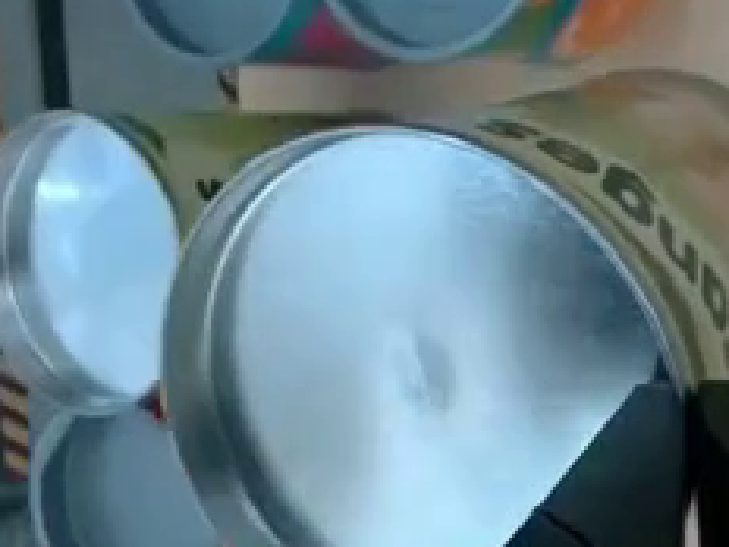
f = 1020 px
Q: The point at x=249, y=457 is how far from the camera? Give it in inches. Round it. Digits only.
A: 6
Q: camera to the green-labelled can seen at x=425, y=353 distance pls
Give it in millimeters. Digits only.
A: 132
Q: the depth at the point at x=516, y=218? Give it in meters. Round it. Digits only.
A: 0.12
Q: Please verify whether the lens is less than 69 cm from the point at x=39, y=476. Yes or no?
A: Yes
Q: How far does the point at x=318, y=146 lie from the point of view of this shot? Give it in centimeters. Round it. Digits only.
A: 13
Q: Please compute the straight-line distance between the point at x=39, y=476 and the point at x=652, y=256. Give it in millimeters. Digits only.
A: 215
